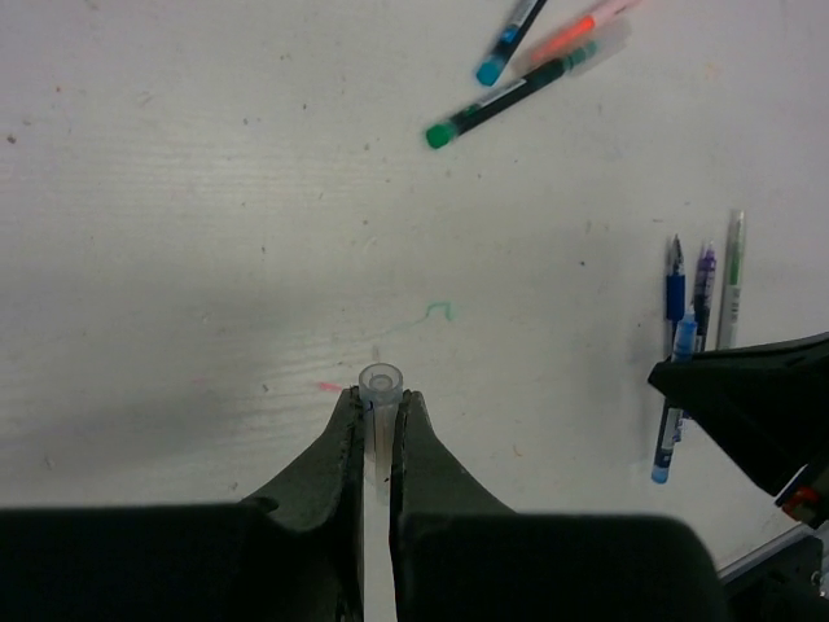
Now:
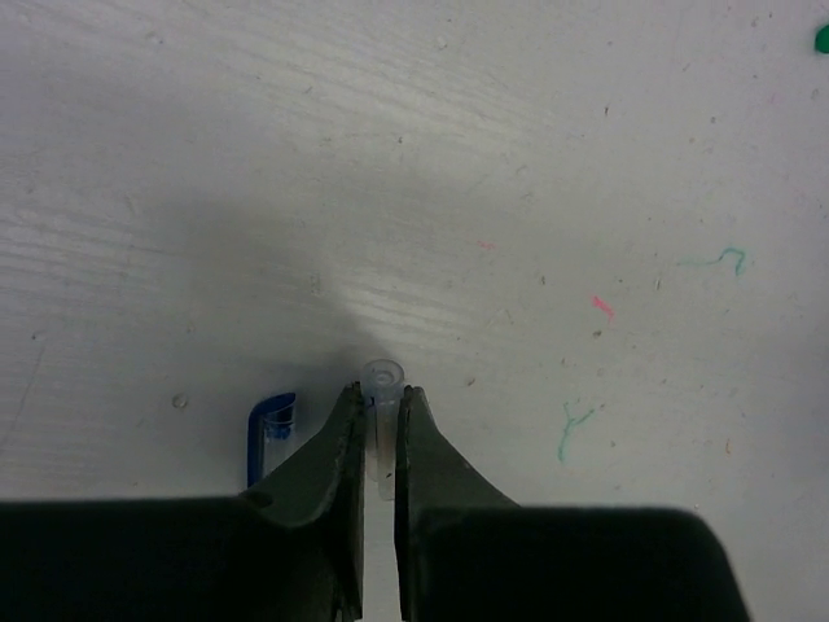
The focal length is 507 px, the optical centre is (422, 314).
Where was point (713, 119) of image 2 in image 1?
[365, 221]
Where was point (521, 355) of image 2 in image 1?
[272, 451]
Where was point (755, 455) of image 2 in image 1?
[549, 447]
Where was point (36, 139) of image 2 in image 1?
out of view
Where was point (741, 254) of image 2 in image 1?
[446, 304]
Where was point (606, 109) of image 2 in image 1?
[262, 248]
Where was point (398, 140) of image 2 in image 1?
[80, 336]
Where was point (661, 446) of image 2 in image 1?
hidden
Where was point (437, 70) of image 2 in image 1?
[94, 276]
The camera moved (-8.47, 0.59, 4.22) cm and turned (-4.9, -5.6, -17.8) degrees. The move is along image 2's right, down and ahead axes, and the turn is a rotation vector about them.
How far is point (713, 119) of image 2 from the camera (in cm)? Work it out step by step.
In image 1: (365, 221)
Lens distortion: small
Corrected for the turn = (365, 221) rotated by (4.9, 5.6, 17.8) degrees = (452, 171)
Shift in x = 452 - 713 = -261 px
Pixels from centre = 452 - 422 = 30 px
Depth = (focal length · move right - pixels from centre · move ahead) / shift = (507 · (-8.47) - 30 · 4.22) / (-261) = (-4294.29 - 126.6) / (-261) = -4420.89 / (-261) = 16.9 cm
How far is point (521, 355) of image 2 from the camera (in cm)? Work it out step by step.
In image 1: (272, 451)
Lens distortion: small
Corrected for the turn = (272, 451) rotated by (4.9, 5.6, 17.8) degrees = (299, 361)
Shift in x = 299 - 521 = -222 px
Pixels from centre = 299 - 422 = -123 px
Depth = (focal length · move right - pixels from centre · move ahead) / shift = (507 · (-8.47) - (-123) · 4.22) / (-222) = (-4294.29 - (-519.06)) / (-222) = -3775.23 / (-222) = 17.0 cm
